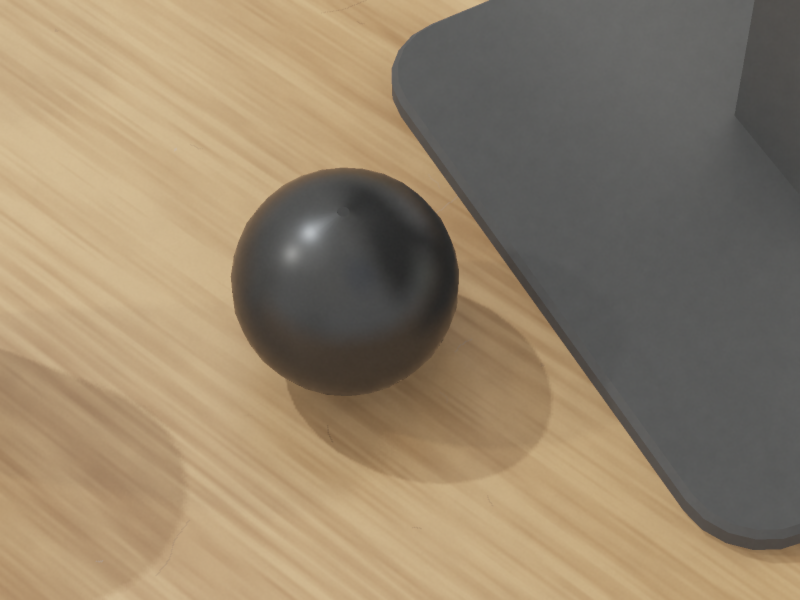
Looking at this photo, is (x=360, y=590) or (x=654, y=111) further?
(x=654, y=111)

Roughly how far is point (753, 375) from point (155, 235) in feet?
0.63

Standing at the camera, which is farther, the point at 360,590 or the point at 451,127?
the point at 451,127

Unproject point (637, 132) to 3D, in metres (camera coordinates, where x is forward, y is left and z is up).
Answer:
(0.779, -0.076, 0.053)

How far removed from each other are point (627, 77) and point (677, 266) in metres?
0.08

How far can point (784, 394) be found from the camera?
0.72 metres

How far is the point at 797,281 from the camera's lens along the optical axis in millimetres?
745

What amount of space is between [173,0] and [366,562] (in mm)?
226

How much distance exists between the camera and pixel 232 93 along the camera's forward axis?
2.629 feet

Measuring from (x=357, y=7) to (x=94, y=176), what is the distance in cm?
11.0

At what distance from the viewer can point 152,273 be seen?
29.87 inches

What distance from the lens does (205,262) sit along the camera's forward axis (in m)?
0.76

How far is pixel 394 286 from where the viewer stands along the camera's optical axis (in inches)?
26.99

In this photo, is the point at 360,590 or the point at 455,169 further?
the point at 455,169

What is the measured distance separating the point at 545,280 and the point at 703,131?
0.258 feet

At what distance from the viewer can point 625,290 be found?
74.3 centimetres

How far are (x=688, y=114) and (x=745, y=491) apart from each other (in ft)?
0.46

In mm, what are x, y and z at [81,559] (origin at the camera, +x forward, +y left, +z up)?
(700, 91, -74)

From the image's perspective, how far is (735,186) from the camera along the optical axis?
0.77 metres

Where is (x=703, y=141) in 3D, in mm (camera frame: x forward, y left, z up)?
(777, -96, 50)

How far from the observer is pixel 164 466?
0.72m
